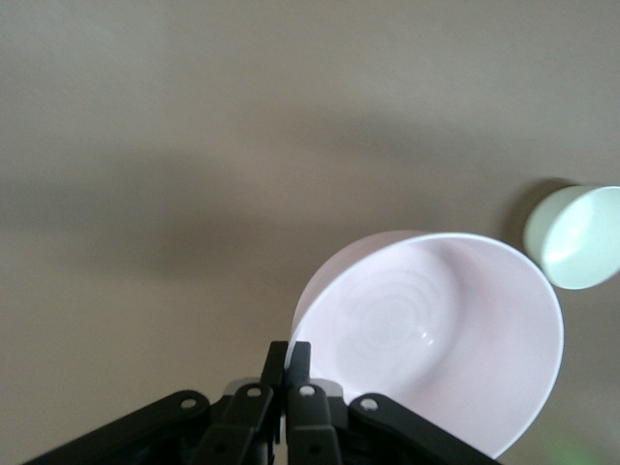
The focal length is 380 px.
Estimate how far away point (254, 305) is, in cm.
39.2
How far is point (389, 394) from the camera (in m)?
0.208
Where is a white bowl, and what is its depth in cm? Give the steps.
Pixel: (577, 236)
Edge pixels: (571, 186), (571, 289)
Apparent size = 289 - 186 = 103 px
True size ≈ 11.5 cm
Distance = focal length × true size / apparent size = 380 × 11.5 / 103 = 42.4 cm
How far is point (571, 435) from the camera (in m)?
0.571
